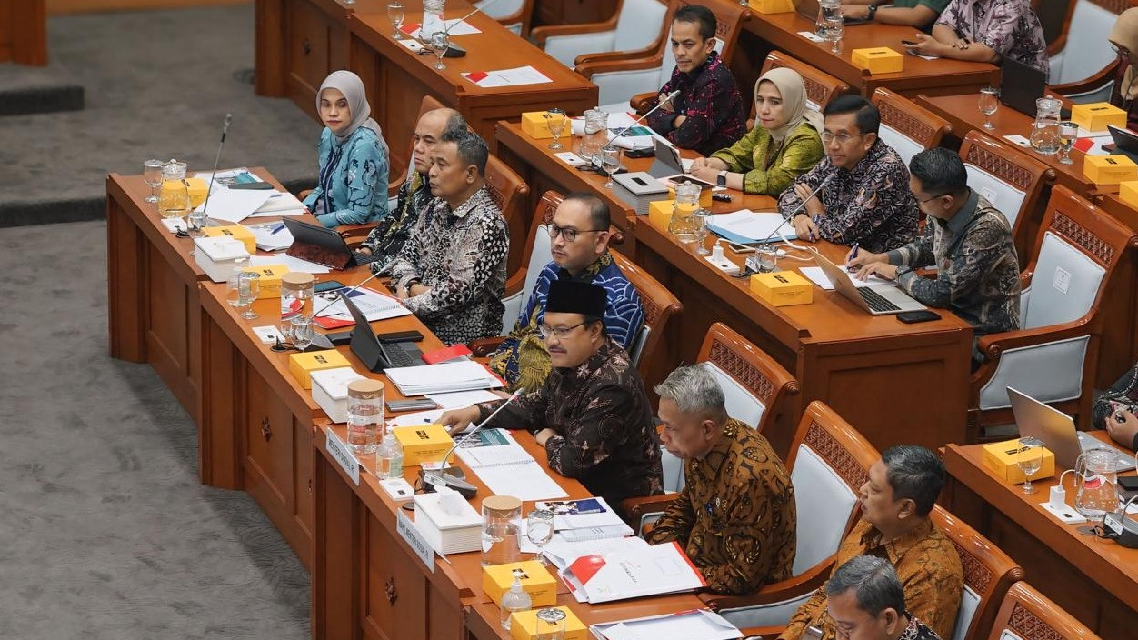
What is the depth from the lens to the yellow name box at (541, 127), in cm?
1370.3
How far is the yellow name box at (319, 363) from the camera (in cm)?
1003.1
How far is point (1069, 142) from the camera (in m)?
12.66
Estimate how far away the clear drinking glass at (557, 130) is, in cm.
1359.4
